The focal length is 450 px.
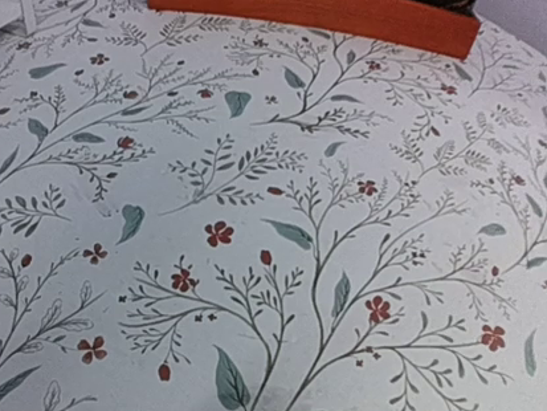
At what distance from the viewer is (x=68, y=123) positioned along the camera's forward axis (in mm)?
286

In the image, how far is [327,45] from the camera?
41.0cm

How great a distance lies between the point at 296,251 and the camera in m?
0.248

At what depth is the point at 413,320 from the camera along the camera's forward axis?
231mm

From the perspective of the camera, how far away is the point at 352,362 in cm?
21.0

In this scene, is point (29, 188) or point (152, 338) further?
point (29, 188)

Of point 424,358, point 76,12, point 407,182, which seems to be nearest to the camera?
point 424,358

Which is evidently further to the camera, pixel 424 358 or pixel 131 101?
pixel 131 101

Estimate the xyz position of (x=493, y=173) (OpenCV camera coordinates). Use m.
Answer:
(0.173, -0.026, 0.328)

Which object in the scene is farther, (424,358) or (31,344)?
(424,358)

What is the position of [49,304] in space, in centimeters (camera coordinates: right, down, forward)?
(-11.0, 4.9, 20.1)

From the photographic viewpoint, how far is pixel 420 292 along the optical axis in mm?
244

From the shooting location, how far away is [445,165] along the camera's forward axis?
0.323m

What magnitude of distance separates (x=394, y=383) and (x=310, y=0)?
1.137 ft

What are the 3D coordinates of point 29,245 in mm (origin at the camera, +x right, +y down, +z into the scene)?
(-132, 21, 220)

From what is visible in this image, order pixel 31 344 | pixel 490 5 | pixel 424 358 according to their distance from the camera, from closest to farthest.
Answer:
pixel 31 344
pixel 424 358
pixel 490 5

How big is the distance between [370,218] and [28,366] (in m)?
0.208

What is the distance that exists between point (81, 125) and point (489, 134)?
1.077 feet

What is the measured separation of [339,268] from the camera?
9.69 inches

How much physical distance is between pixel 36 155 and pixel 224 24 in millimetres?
228

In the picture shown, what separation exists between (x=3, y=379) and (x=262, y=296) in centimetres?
13.5

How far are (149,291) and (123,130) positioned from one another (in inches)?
4.89

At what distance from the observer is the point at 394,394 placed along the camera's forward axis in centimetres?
20.2
